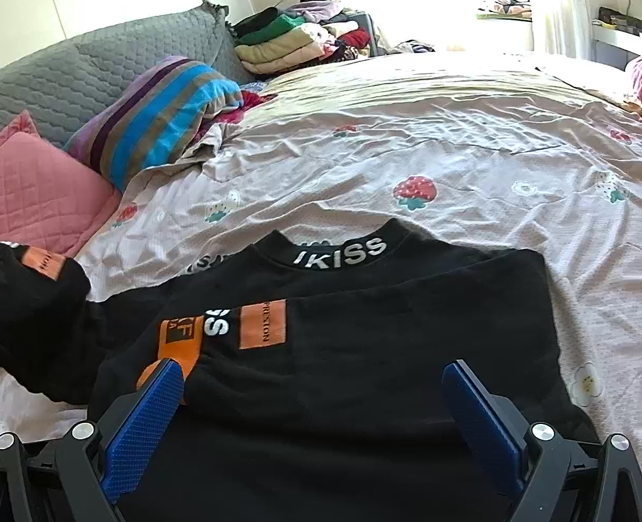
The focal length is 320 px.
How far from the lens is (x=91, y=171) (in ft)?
2.106

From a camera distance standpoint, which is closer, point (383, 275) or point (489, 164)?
point (383, 275)

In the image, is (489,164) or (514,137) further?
(514,137)

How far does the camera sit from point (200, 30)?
4.170 ft

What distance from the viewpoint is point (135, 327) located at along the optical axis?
0.996ft

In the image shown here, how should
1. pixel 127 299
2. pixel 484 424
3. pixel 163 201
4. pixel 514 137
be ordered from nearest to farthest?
pixel 484 424 → pixel 127 299 → pixel 514 137 → pixel 163 201

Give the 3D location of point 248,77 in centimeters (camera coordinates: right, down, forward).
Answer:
(-41.6, -108.7, 164.4)

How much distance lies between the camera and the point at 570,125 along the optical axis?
41.9 centimetres

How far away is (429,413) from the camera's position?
182 mm

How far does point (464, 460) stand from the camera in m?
0.151

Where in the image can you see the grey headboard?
(27, 87)

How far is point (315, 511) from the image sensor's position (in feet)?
0.475

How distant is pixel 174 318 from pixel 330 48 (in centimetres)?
180.5

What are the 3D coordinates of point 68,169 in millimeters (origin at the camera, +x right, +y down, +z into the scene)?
(-618, -235, 589)

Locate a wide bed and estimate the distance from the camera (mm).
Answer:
(447, 150), 453 mm

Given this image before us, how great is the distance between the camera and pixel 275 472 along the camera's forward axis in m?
0.169

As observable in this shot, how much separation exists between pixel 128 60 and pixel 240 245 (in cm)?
111.4

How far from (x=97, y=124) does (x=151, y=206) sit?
15.88 inches

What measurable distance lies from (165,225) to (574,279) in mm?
558
